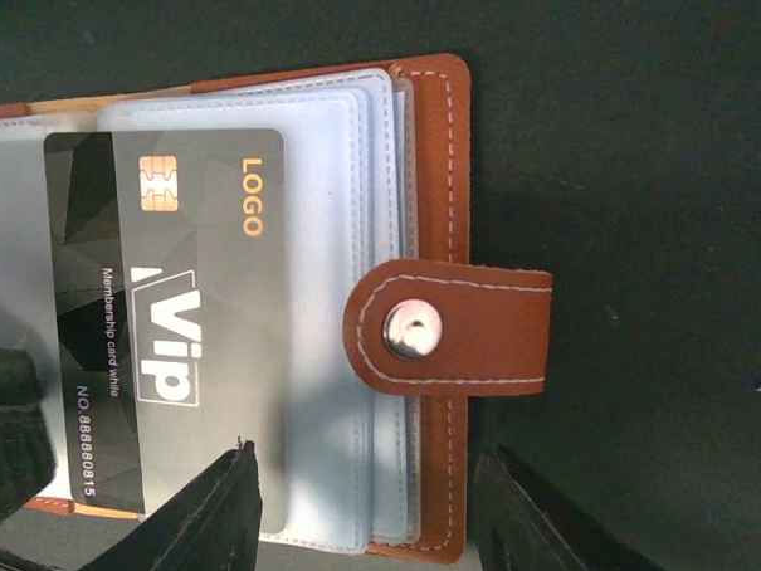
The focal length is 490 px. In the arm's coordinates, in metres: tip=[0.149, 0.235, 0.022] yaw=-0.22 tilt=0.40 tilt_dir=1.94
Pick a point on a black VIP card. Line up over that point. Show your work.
Black VIP card: pixel (170, 220)
Spot straight below the gripper: (374, 460)
Gap right in the picture: about -0.042 m
Gap up in the picture: about 0.050 m
Picture right, in the arm's axes = (cos(yaw), sin(yaw)) = (cos(-0.22), sin(-0.22)) = (0.976, -0.218)
Picture up, in the arm's axes = (-sin(yaw), cos(yaw)) = (0.218, 0.976)
Move = gap right * picture right + gap up * picture up = -0.042 * (0.976, -0.218) + 0.050 * (0.218, 0.976) = (-0.030, 0.058) m
Goal = tip + move = (0.149, 0.235) + (-0.030, 0.058) = (0.119, 0.293) m
Length of the move = sqrt((-0.030)^2 + 0.058^2) = 0.065 m
Lined up before the move (within 0.02 m)? 0.065 >= 0.02, so no
